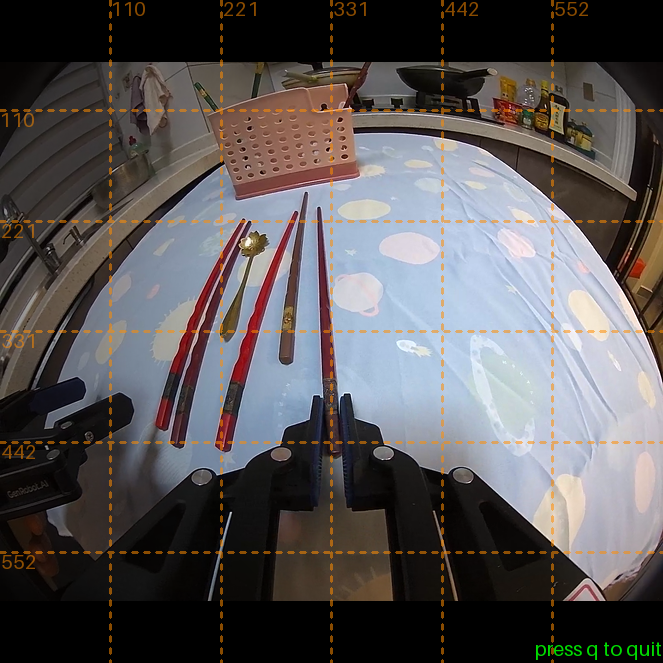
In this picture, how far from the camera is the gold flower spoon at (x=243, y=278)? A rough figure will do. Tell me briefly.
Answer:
20 centimeters from the camera.
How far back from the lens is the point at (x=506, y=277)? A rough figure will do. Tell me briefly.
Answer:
16 centimeters from the camera.
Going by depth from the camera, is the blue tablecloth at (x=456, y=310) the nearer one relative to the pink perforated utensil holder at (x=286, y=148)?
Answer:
yes
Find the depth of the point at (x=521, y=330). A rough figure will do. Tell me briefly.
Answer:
13 centimeters.
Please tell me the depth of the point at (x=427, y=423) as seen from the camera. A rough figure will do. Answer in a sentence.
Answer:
It's roughly 11 centimeters from the lens.
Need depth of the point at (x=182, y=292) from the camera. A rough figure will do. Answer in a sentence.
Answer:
The point at (x=182, y=292) sits about 21 centimeters away.
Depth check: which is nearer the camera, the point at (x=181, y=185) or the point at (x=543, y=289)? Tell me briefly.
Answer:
Should be the point at (x=543, y=289).
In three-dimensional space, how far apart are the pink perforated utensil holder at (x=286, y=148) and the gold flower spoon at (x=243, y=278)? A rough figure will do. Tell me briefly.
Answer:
Around 21 centimeters.
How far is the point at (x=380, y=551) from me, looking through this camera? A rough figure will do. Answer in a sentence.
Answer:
It's 8 centimeters away.
